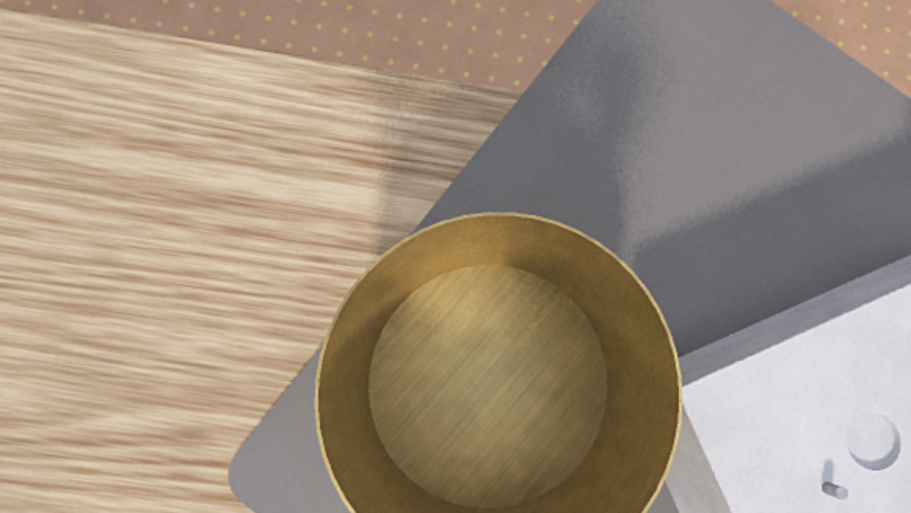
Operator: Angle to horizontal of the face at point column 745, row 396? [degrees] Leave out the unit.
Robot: 0
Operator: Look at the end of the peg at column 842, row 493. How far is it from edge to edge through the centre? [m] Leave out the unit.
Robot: 0.005
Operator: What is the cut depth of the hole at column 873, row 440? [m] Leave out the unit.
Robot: 0.003
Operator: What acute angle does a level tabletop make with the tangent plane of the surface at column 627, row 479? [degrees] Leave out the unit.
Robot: 90
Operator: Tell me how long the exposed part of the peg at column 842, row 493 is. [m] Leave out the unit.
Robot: 0.009
